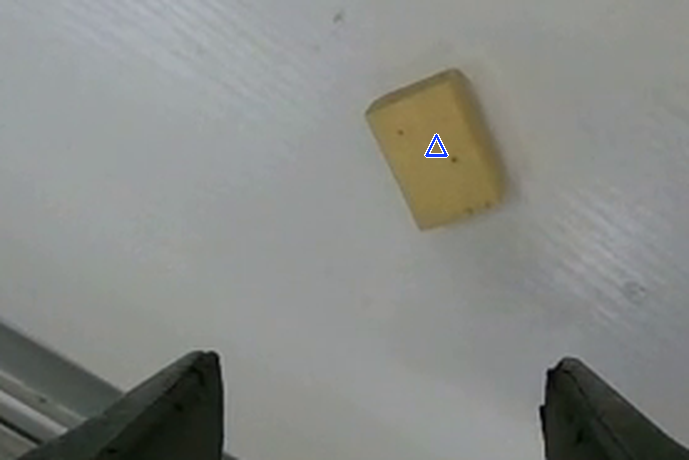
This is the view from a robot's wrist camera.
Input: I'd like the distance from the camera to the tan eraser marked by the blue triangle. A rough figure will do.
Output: 226 mm
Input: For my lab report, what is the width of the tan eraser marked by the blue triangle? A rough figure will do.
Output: 24 mm
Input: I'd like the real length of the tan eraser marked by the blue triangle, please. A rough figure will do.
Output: 34 mm
